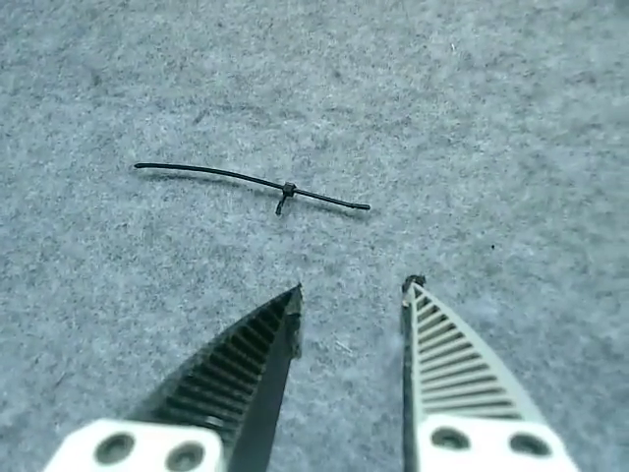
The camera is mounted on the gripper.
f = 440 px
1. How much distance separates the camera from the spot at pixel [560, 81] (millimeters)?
174 millimeters
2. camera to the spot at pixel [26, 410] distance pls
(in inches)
7.2 inches
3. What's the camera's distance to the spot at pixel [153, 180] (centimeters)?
20.2 centimeters
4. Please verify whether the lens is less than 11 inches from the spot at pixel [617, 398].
yes
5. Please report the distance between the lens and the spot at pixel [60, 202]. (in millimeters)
210 millimeters
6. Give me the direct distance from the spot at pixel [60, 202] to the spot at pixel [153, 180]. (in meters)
0.048 meters
